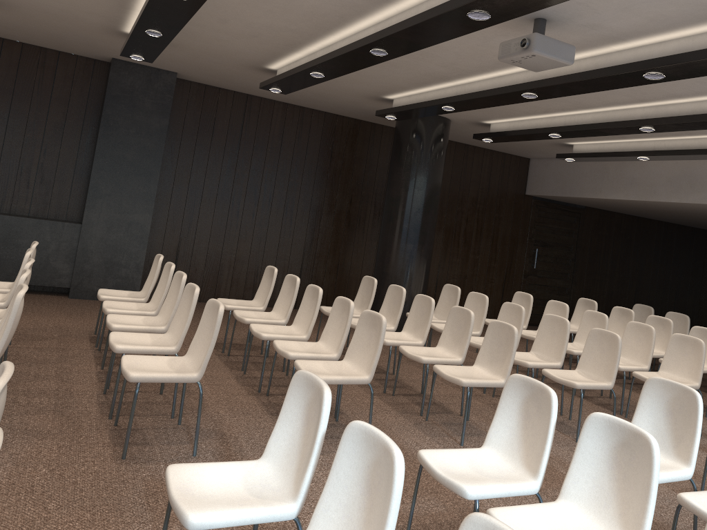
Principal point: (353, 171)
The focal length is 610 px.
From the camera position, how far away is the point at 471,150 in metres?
10.9

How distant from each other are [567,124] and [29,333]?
6.22 m

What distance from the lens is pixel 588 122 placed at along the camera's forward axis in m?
6.94

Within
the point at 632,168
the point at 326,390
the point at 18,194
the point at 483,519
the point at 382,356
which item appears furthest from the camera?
the point at 632,168

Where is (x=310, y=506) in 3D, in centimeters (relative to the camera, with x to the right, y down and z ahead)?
(-23, 182, 328)

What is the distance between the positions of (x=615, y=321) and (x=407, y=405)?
429cm

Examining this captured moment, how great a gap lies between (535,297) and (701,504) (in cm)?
894

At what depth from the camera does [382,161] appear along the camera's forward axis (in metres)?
10.1

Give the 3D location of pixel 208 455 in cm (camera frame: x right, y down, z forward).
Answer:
(-89, 175, 373)

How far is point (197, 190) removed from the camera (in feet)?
28.9

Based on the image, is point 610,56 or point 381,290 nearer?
point 610,56

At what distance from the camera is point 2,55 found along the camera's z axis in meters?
7.72

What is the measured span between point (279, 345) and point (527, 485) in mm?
2501

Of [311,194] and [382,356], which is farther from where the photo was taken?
[311,194]

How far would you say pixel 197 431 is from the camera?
3694mm

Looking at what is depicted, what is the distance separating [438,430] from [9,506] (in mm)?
3057

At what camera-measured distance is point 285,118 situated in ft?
30.8

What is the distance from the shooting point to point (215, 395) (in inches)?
191

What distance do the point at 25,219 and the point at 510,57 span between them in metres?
6.30

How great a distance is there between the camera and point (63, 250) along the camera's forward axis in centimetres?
772

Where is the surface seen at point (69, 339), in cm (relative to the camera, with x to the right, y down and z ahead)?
(-273, 162, 582)

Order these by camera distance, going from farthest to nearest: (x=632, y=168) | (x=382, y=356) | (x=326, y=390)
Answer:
(x=632, y=168)
(x=382, y=356)
(x=326, y=390)

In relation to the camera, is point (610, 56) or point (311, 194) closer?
point (610, 56)
